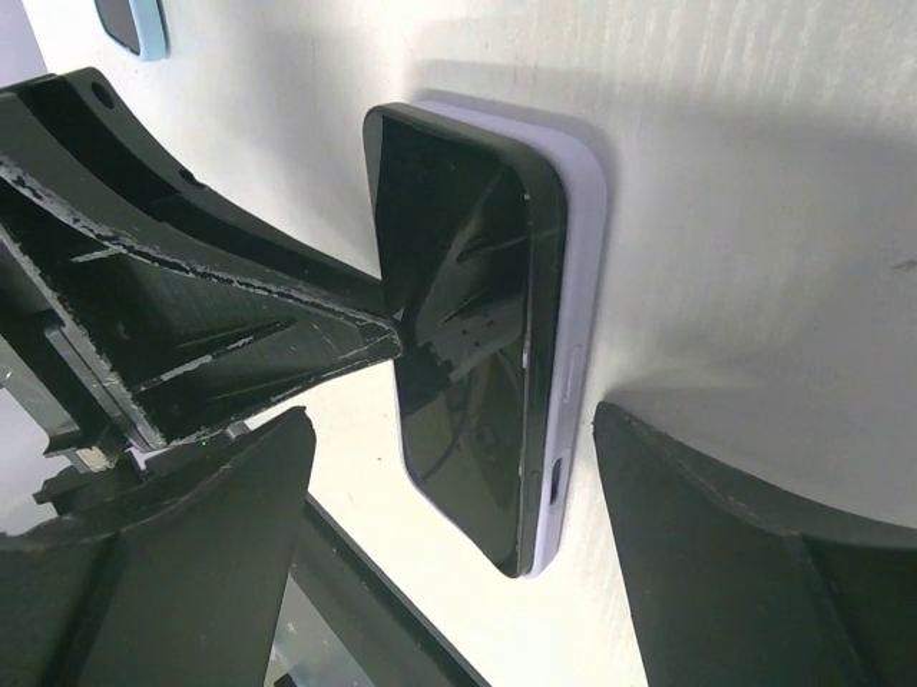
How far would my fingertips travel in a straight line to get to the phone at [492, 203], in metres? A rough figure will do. Roughly 0.06 m.
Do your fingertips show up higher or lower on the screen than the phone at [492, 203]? Lower.
